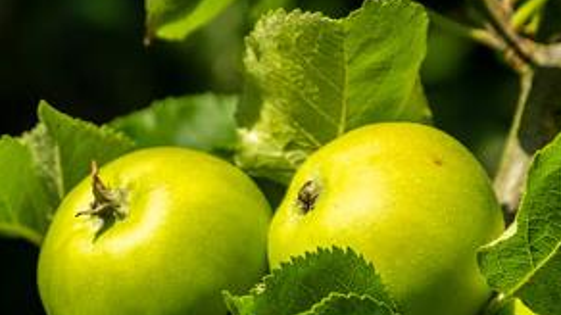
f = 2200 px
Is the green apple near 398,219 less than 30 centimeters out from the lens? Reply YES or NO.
NO
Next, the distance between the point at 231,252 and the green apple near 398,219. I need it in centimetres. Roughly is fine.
5
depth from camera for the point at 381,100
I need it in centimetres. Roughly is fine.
60
